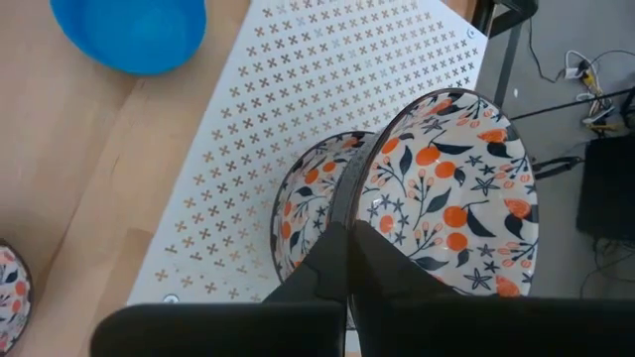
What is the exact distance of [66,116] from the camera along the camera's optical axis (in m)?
0.294

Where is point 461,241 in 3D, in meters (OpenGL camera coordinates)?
(0.081, -0.033, -0.176)

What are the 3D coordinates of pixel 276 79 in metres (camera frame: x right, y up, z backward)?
(-0.028, 0.073, -0.233)

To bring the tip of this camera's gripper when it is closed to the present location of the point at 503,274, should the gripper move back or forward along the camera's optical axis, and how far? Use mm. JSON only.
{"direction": "forward", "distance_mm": 54}

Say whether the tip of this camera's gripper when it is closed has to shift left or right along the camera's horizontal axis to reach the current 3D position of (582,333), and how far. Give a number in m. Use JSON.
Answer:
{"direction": "right", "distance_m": 0.020}

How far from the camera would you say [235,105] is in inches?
8.68

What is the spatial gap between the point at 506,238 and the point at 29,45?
0.403 m

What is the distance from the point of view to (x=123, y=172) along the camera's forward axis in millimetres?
312

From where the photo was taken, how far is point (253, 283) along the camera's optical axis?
22.4 cm

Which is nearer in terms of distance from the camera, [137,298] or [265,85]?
[137,298]

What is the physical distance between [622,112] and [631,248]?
0.931 m

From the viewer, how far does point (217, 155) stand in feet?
0.707

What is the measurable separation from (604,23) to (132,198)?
2993 mm

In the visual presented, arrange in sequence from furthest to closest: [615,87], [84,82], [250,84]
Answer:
1. [615,87]
2. [84,82]
3. [250,84]

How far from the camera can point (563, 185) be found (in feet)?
6.325

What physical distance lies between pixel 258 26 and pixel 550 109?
2.206m

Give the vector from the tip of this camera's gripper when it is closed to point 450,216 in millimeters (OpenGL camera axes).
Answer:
(66, -1, -70)

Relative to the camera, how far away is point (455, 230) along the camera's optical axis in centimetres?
17.8

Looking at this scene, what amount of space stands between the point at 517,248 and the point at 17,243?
1.258ft

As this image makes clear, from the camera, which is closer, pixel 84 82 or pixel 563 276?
pixel 84 82

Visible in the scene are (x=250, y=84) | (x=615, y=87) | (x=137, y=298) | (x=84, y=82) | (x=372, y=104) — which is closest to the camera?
(x=137, y=298)

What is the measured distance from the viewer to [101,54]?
29.3 cm

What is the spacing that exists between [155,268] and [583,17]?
9.270 feet

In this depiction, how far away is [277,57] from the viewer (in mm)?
233

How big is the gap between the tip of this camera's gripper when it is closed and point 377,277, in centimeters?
4.1

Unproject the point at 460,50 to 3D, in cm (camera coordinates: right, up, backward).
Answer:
(14.0, 12.5, -30.5)
